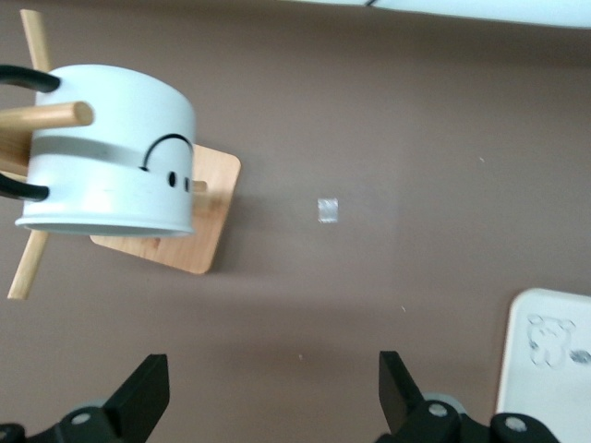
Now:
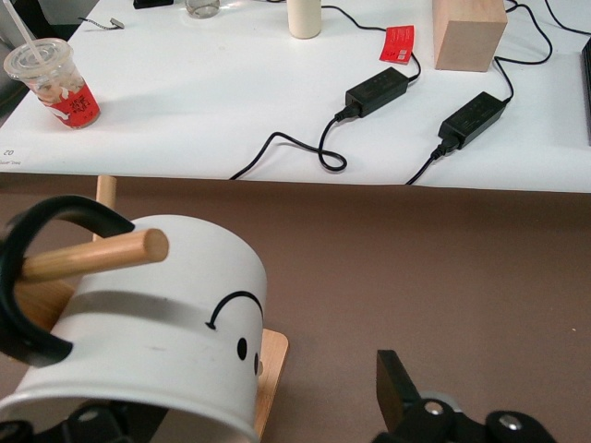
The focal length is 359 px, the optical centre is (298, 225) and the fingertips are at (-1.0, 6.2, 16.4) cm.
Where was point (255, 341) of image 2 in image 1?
[186, 172]
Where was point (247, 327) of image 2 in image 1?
[177, 161]
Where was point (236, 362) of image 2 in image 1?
[168, 190]
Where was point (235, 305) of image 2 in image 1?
[165, 145]
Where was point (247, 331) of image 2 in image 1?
[177, 165]
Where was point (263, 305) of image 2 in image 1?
[192, 142]
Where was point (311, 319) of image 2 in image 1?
[261, 143]
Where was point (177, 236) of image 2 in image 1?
[107, 90]
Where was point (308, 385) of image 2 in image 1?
[258, 196]
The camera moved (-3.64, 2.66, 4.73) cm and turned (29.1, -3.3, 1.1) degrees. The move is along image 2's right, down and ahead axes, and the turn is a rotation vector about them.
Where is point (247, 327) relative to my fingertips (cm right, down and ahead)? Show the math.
Same point in image 1: (177, 161)
Lens distortion: small
With the camera's turn undone = (177, 161) rotated by (-29.1, 3.3, -1.1) degrees = (196, 350)
Disparity in x = 196 - 247 = -51 px
Pixels from centre = 196 - 298 = -102 px
Depth = (focal length * move right - pixels from centre * move ahead) / disparity = (359 * (-3.64) - (-102) * 4.73) / (-51) = (-1306.76 - (-482.46)) / (-51) = -824.3 / (-51) = 16.2 cm
Right of the camera = (x - centre x) * depth / focal length = (247 - 298) * 16.2 / 359 = -2.3 cm
Down from the camera = (y - centre y) * depth / focal length = (327 - 225) * 16.2 / 359 = 4.6 cm
From the fingertips = (right, down, depth) - fingertips = (-2.3, 4.6, 16.2) - (-1.0, 6.2, 16.4) = (-1.3, -1.6, -0.2) cm
Would the fingertips close on that exact spot? maybe
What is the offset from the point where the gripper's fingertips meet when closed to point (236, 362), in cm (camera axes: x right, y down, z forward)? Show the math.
Same point in image 1: (168, 190)
Lens distortion: small
With the camera's turn undone = (168, 190) rotated by (-29.1, 3.3, -1.1) degrees = (182, 383)
Disparity in x = 182 - 236 = -54 px
Pixels from centre = 182 - 298 = -116 px
Depth = (focal length * move right - pixels from centre * move ahead) / disparity = (359 * (-3.64) - (-116) * 4.73) / (-54) = (-1306.76 - (-548.68)) / (-54) = -758.08 / (-54) = 14.0 cm
Right of the camera = (x - centre x) * depth / focal length = (236 - 298) * 14.0 / 359 = -2.4 cm
Down from the camera = (y - centre y) * depth / focal length = (362 - 225) * 14.0 / 359 = 5.3 cm
From the fingertips = (right, down, depth) - fingertips = (-2.4, 5.3, 14.0) - (-1.0, 6.2, 16.4) = (-1.4, -0.9, -2.4) cm
Would the fingertips close on that exact spot? maybe
